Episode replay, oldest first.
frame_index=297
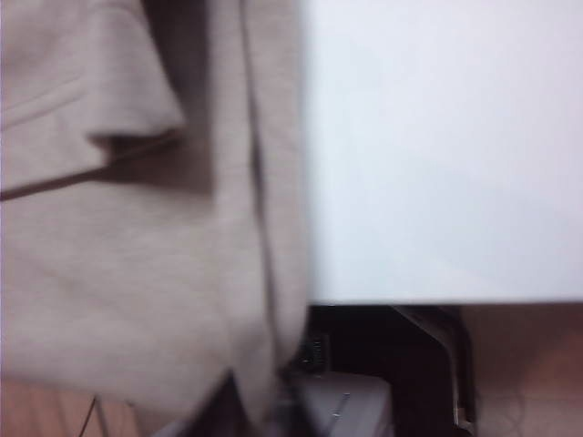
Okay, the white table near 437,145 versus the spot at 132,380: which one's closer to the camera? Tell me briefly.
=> It's the white table near 437,145.
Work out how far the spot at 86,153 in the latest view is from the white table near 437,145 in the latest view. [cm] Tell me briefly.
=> Close to 9.7 centimetres.
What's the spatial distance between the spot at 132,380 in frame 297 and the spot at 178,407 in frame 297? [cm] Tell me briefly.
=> It's about 1.6 centimetres.
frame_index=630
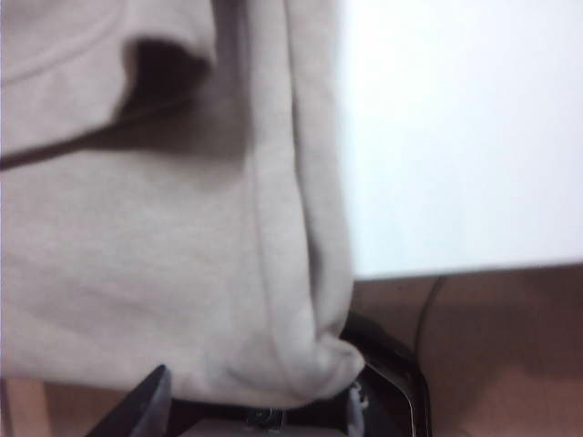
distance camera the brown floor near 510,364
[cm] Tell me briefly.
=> Its depth is about 84.5 centimetres.
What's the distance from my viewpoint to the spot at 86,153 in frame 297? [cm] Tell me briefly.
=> Looks like 12.1 centimetres.
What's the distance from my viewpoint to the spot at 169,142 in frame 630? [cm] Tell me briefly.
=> Around 11.2 centimetres.
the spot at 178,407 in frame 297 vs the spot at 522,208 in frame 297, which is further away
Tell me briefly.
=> I think the spot at 178,407 in frame 297.
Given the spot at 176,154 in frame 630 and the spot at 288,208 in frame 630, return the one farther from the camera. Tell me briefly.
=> The spot at 176,154 in frame 630 is the more distant one.
